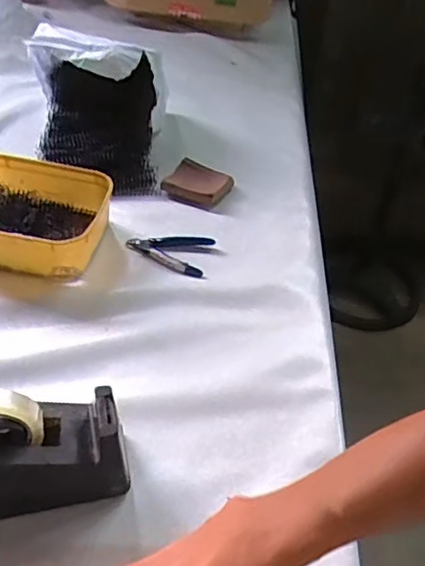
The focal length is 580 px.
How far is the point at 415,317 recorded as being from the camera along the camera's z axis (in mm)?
1915

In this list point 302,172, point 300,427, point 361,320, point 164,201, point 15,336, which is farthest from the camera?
point 361,320

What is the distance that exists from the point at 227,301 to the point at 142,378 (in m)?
0.16

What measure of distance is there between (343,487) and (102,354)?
40.7 cm

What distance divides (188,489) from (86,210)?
45.8 centimetres

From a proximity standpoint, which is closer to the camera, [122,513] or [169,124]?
[122,513]

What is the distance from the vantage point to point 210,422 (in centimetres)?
60.9

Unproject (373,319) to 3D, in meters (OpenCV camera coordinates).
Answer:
(0.536, 0.121, 1.916)

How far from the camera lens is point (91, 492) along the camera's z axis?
0.53 m

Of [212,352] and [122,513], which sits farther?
[212,352]

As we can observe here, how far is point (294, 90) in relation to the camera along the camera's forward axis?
47.60 inches

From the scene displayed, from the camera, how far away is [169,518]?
0.53m

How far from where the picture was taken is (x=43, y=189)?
85.0 centimetres

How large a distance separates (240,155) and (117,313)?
40.9cm

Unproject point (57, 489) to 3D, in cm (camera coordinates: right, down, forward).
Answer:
(-13.7, 18.3, 51.2)

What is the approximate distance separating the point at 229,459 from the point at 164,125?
0.64m

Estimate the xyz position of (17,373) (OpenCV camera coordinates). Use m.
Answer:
(-0.215, 0.100, 0.647)

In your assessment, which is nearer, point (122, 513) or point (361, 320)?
point (122, 513)

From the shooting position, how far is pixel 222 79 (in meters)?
1.15

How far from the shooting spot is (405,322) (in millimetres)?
1919

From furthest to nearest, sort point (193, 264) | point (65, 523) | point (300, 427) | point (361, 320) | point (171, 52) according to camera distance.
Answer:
point (361, 320) > point (171, 52) > point (193, 264) > point (300, 427) > point (65, 523)

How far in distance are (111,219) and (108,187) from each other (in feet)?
0.17

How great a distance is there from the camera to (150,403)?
62.5cm
